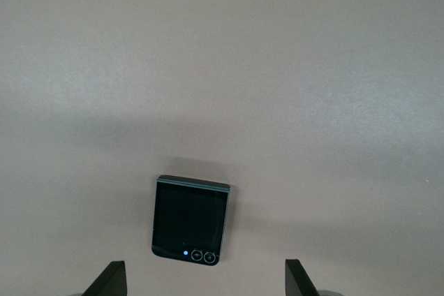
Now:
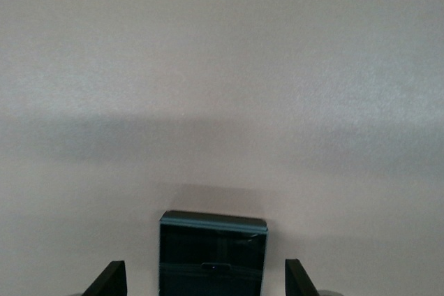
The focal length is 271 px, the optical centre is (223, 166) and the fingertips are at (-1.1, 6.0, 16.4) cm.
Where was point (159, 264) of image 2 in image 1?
[154, 210]
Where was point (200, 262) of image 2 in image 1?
[184, 210]
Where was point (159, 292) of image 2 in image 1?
[153, 231]
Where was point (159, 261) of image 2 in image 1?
[154, 208]
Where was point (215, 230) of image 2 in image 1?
[194, 188]
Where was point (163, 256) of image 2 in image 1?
[157, 205]
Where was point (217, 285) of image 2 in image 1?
[193, 227]
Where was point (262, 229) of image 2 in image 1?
[226, 189]
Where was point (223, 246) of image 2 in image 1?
[199, 199]
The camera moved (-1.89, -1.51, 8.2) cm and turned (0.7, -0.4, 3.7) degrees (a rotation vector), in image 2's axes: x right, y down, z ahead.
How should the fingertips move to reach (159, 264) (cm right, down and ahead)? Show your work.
In image 1: (154, 210)
Lens distortion: small
Without the rotation = (154, 210) rotated by (-0.7, 0.4, -3.7) degrees = (159, 218)
Disparity in y = 218 - 264 = -46 px
Pixels from centre = 218 - 166 = 52 px
Depth = (focal length * move down - pixels from centre * move ahead) / disparity = (271 * (-1.51) - 52 * 8.2) / (-46) = (-409.21 - 426.4) / (-46) = -835.61 / (-46) = 18.2 cm
Right of the camera = (x - centre x) * depth / focal length = (159 - 223) * 18.2 / 271 = -4.3 cm
Down from the camera = (y - centre y) * depth / focal length = (264 - 166) * 18.2 / 271 = 6.6 cm
From the fingertips = (right, down, depth) - fingertips = (-4.3, 6.6, 18.2) - (-1.1, 6.0, 16.4) = (-3.2, 0.6, 1.8) cm
Between the fingers? no
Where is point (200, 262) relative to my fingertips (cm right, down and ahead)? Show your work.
In image 1: (184, 210)
Lens distortion: small
Without the rotation = (184, 210) rotated by (-0.7, 0.4, -3.7) degrees = (189, 216)
Disparity in y = 216 - 262 = -46 px
Pixels from centre = 216 - 166 = 50 px
Depth = (focal length * move down - pixels from centre * move ahead) / disparity = (271 * (-1.51) - 50 * 8.2) / (-46) = (-409.21 - 410) / (-46) = -819.21 / (-46) = 17.8 cm
Right of the camera = (x - centre x) * depth / focal length = (200 - 223) * 17.8 / 271 = -1.5 cm
Down from the camera = (y - centre y) * depth / focal length = (262 - 166) * 17.8 / 271 = 6.3 cm
From the fingertips = (right, down, depth) - fingertips = (-1.5, 6.3, 17.8) - (-1.1, 6.0, 16.4) = (-0.4, 0.3, 1.4) cm
Between the fingers? maybe
